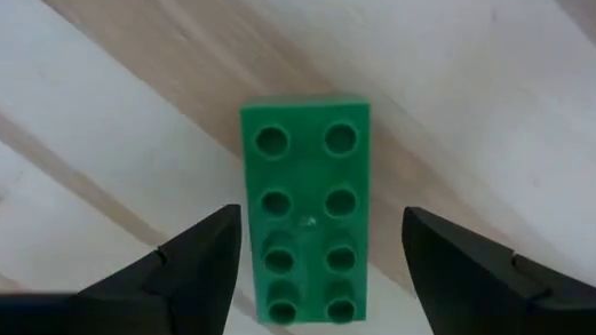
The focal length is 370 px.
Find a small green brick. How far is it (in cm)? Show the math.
Pixel: (304, 132)
Opposite edges: (248, 211), (368, 207)
Apparent size = √((368 − 248)² + (211 − 207)²) = 120 px
Actual size ≈ 3.1 cm
Depth = focal length × actual size / apparent size = 370 × 3.1 / 120 = 9.6 cm
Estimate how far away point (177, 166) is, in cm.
12.0
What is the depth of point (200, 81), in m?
0.111
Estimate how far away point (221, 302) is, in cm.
8.6
